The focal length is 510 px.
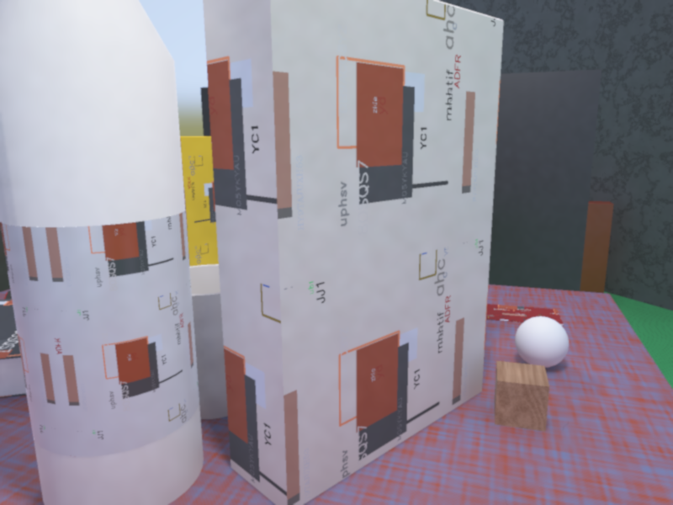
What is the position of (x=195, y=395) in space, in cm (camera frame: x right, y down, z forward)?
(-8.1, 8.2, 29.3)

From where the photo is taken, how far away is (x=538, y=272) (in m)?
0.958

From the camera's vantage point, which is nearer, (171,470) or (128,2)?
(128,2)

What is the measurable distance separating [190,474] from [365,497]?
0.100 meters

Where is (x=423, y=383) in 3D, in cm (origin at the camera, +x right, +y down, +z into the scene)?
(5.8, 8.6, 33.6)

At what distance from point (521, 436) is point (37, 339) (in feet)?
0.957

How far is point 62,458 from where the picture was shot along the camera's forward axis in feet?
0.832

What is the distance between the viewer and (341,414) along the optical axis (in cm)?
28.4

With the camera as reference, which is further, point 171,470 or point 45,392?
point 171,470

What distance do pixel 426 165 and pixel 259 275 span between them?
0.122 m

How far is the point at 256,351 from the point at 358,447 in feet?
0.298

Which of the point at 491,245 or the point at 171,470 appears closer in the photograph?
the point at 171,470

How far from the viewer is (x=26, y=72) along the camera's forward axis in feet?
0.698

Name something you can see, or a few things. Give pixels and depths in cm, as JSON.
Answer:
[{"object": "block", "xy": [521, 396], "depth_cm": 34.0}, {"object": "ball", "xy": [542, 342], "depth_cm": 41.6}, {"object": "card", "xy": [520, 313], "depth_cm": 56.8}]

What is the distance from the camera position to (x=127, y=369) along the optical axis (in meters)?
0.249

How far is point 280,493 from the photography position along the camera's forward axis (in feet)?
0.880

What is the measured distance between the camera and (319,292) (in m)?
0.258

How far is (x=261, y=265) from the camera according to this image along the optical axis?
9.76 inches
